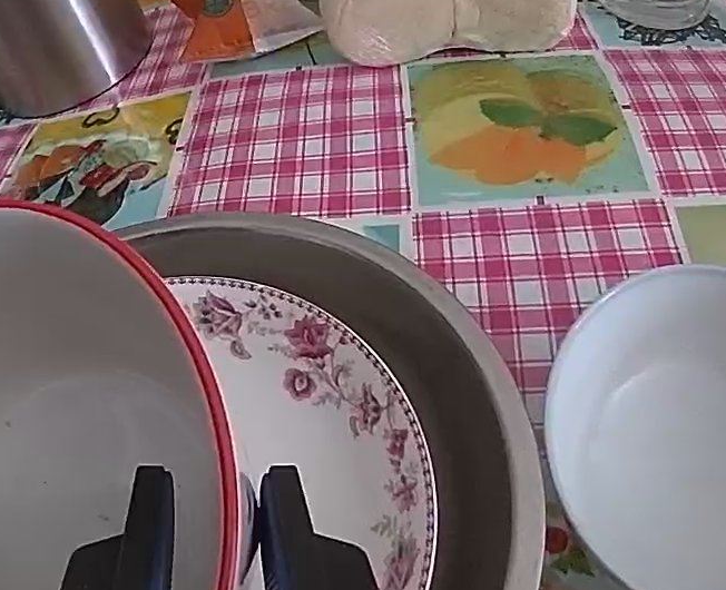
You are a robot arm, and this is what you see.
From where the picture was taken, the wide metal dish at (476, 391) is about 195 millimeters away.
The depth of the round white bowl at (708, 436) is 208 millimeters.
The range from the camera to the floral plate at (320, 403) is 221 millimeters.
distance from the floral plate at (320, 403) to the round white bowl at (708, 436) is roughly 135 millimeters
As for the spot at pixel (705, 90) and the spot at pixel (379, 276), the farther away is the spot at pixel (705, 90).
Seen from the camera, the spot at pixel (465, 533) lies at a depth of 170 millimeters.
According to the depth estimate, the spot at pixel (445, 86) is 366 millimeters from the camera.
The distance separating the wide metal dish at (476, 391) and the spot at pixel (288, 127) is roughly 219 millimeters.
